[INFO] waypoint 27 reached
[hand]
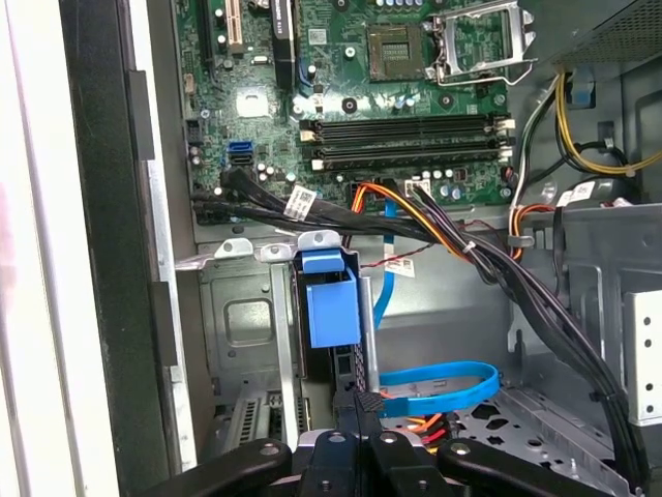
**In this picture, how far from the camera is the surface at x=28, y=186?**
approx. 30.3 centimetres

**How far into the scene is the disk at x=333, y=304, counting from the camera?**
approx. 16.9 centimetres

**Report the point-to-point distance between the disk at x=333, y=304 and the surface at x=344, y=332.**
approx. 1.3 centimetres

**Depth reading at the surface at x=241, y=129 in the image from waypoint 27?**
approx. 29.7 centimetres

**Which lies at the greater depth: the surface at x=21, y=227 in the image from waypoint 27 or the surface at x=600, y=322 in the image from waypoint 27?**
the surface at x=21, y=227 in the image from waypoint 27

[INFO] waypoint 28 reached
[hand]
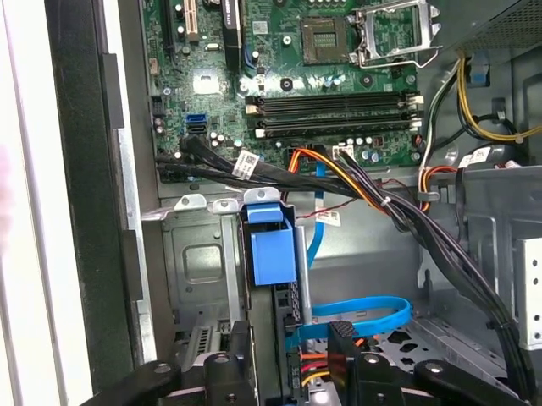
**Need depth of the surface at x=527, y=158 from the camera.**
approx. 32.4 centimetres

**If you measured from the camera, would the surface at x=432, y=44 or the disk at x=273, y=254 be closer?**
the disk at x=273, y=254

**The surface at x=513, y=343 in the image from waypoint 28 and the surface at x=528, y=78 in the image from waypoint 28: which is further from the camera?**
the surface at x=528, y=78 in the image from waypoint 28

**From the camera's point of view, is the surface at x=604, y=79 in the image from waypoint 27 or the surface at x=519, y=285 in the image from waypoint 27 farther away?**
the surface at x=604, y=79 in the image from waypoint 27

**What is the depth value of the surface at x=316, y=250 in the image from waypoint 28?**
approx. 25.9 centimetres

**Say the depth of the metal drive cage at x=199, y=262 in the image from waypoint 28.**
approx. 31.5 centimetres

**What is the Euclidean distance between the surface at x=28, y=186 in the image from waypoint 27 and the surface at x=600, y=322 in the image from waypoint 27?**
approx. 40.2 centimetres

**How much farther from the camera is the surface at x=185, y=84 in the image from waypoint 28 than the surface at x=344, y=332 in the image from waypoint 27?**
12.2 centimetres

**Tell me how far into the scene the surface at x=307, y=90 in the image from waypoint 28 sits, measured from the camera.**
approx. 30.5 centimetres

